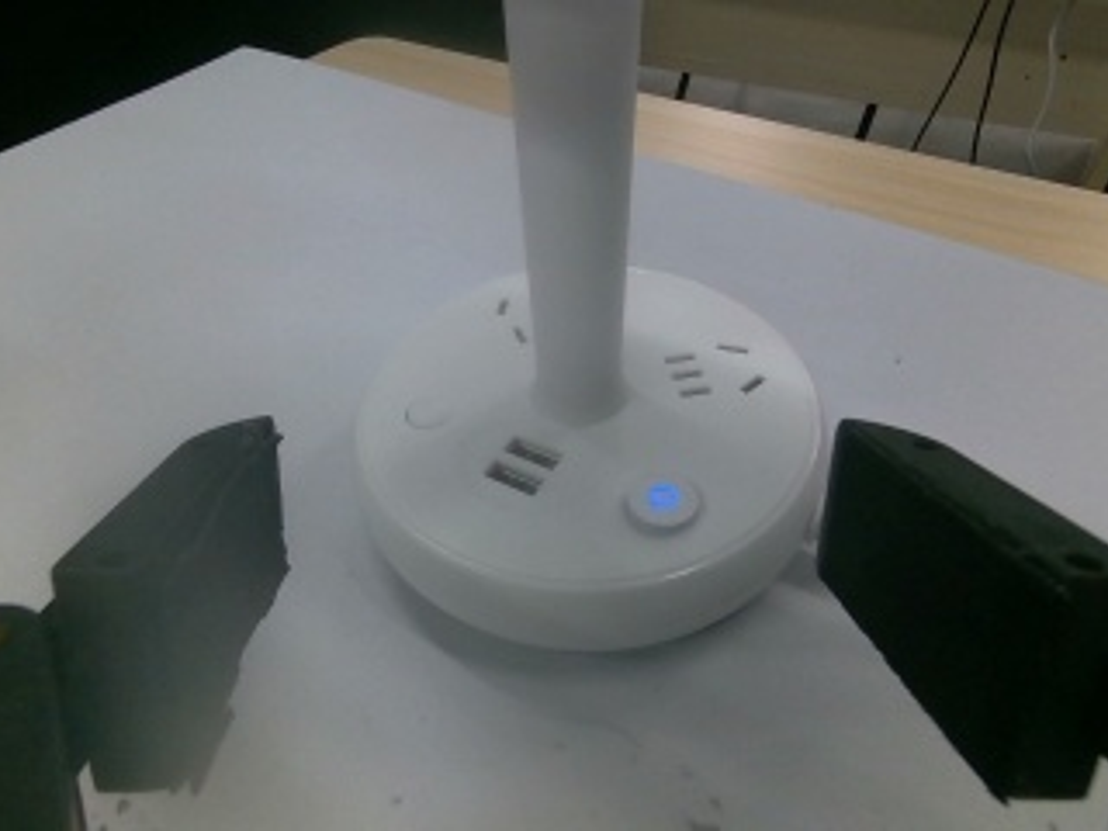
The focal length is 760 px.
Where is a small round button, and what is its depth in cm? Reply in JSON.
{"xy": [666, 500], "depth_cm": 15.8}
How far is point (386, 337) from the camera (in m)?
0.26
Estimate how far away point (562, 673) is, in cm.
16.7
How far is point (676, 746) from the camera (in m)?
0.15
